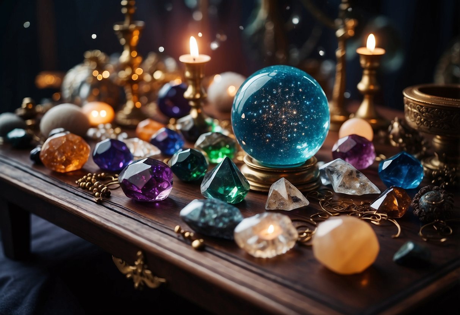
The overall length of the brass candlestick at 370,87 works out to 4.8 inches.
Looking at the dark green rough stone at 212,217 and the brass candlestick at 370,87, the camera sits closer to the dark green rough stone.
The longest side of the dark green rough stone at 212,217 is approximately 2.2 inches.
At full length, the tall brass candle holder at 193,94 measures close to 5.2 inches.
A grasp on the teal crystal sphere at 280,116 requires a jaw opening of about 3.9 inches.
